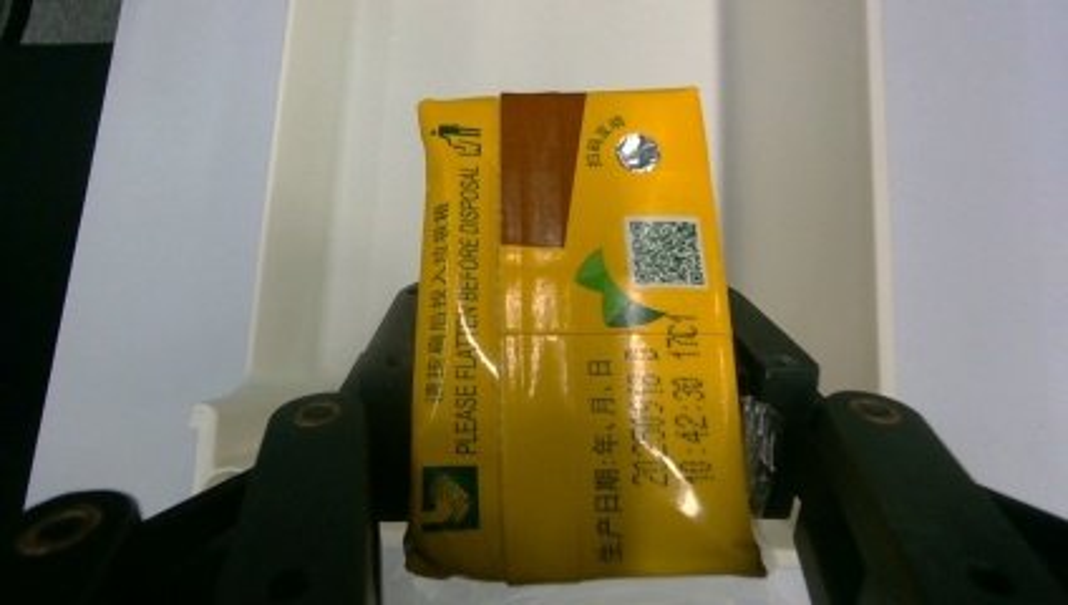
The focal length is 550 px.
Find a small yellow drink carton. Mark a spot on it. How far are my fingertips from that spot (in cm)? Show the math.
Where the fingertips would meet: at (576, 334), depth: about 11.2 cm
Small yellow drink carton: at (580, 341), depth: about 7.6 cm
Ahead = object depth - fingertip depth = 7.6 - 11.2 = -3.6 cm
Right of the fingertips: about -0.2 cm
Down from the fingertips: about -0.1 cm
Total distance = sqrt(ahead^2 + right^2 + down^2) = sqrt((-3.6)^2 + (-0.2)^2 + (-0.1)^2) = 3.6 cm
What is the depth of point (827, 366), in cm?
17.1
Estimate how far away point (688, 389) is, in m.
0.074
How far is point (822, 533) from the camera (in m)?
0.070
